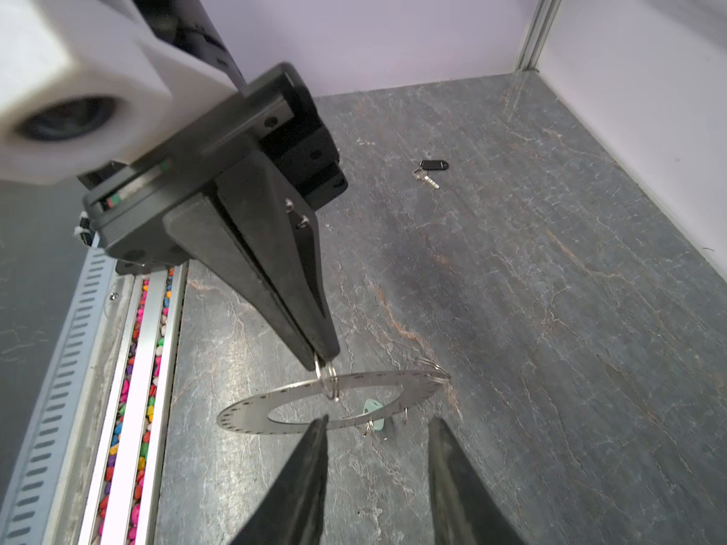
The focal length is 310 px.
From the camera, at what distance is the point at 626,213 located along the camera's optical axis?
44.8cm

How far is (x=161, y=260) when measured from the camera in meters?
0.145

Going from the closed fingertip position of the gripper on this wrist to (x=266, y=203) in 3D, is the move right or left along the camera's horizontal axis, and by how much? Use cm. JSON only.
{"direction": "left", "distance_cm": 4.0}

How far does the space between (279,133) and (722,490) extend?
0.478 meters

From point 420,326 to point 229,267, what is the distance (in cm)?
28.6

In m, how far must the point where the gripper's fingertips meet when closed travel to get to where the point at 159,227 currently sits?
0.110

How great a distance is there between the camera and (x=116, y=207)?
0.122m

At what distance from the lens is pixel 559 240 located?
42.8 cm

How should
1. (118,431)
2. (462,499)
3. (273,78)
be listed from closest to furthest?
1. (462,499)
2. (273,78)
3. (118,431)

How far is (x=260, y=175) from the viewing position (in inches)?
4.67

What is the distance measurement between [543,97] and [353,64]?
40.6cm

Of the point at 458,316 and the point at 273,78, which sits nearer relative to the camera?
the point at 273,78

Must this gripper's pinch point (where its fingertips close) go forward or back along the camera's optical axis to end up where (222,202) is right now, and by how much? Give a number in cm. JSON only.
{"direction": "forward", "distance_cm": 2.3}

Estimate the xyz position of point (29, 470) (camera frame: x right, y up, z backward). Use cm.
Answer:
(-32.1, -17.8, -31.7)

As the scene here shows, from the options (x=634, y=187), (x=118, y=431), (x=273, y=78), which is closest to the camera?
(x=273, y=78)

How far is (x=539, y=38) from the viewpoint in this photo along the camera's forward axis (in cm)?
64.8

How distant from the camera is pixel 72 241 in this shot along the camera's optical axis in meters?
0.452

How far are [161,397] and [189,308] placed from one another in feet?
0.321

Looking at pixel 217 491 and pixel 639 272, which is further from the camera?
pixel 639 272

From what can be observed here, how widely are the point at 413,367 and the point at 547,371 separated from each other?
0.152 m

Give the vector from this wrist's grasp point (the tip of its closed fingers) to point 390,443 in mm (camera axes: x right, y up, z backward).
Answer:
(25, -114, -217)

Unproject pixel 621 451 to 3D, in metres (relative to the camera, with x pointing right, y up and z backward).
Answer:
(0.259, -0.168, -0.300)

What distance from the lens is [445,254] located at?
423 millimetres

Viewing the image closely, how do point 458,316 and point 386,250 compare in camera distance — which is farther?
point 386,250

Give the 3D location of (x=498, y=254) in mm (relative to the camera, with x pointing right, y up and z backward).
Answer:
(190, 24, -420)

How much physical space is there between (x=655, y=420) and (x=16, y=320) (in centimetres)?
73.8

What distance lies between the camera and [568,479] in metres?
0.292
